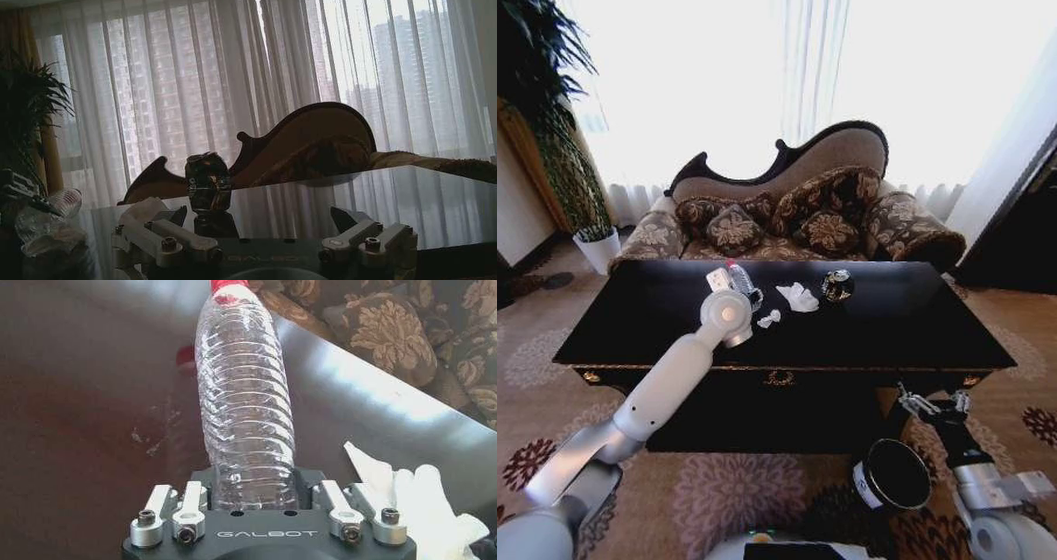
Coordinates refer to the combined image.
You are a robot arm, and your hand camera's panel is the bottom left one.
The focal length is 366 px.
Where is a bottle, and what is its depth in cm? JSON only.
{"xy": [244, 400], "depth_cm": 23.6}
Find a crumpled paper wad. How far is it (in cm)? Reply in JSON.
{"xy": [429, 530], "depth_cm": 26.1}
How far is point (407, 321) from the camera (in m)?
1.27
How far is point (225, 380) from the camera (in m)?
0.24
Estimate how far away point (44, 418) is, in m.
0.21
